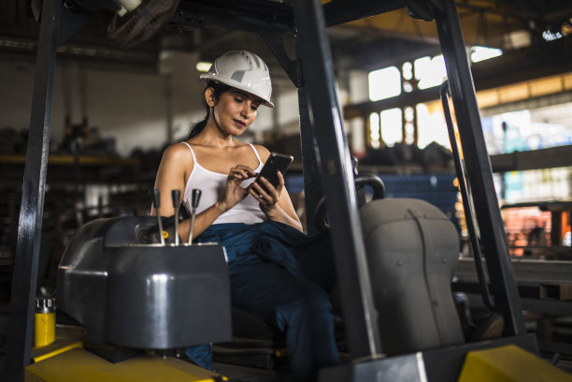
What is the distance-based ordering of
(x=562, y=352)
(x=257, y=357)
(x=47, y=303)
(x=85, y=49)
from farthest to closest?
1. (x=85, y=49)
2. (x=562, y=352)
3. (x=47, y=303)
4. (x=257, y=357)

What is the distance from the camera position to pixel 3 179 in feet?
37.2

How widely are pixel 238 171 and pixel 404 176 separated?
5.66 meters

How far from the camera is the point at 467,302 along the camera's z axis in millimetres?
5316

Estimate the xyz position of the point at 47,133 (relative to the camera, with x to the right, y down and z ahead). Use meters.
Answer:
(-0.88, -0.21, 2.26)

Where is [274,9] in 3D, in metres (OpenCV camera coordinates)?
(-0.05, -0.81, 2.74)

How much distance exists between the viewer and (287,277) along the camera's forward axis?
2.05 m

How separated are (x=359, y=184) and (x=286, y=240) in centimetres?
35

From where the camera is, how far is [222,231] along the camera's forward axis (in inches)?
90.6

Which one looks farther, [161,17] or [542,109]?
[542,109]

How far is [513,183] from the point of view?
16891mm

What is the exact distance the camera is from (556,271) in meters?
3.99

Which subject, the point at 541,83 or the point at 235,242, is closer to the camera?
the point at 235,242

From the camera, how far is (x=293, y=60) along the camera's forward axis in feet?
9.34

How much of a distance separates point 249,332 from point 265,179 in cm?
58

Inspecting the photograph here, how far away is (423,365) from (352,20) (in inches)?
59.6

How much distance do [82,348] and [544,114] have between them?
16972mm

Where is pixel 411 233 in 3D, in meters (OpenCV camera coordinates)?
(0.39, 0.13, 1.92)

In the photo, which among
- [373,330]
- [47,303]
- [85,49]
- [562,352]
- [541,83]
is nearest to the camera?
[373,330]

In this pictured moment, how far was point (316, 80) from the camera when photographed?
1.63 m

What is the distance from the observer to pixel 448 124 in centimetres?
243

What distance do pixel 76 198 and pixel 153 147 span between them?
8.28 meters

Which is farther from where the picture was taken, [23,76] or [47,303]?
[23,76]
